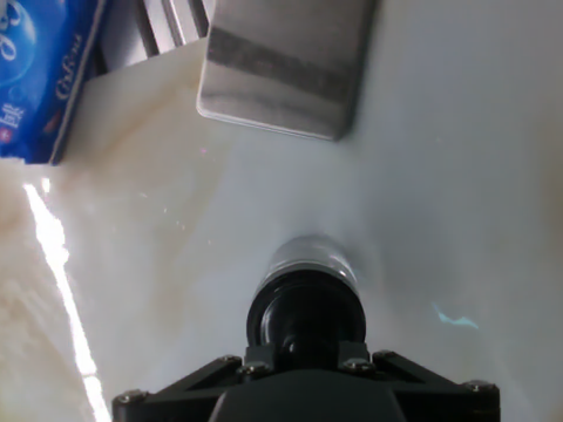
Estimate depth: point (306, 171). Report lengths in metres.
The camera is 0.38 m from point (306, 171).
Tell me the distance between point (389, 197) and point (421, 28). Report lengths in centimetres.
Roughly 12 cm in a straight line.
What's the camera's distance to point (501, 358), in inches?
Approximately 15 in.
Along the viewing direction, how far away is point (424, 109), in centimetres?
About 37 cm from the camera.
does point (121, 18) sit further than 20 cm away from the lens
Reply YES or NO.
YES
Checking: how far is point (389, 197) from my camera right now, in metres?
Close to 0.38 m.
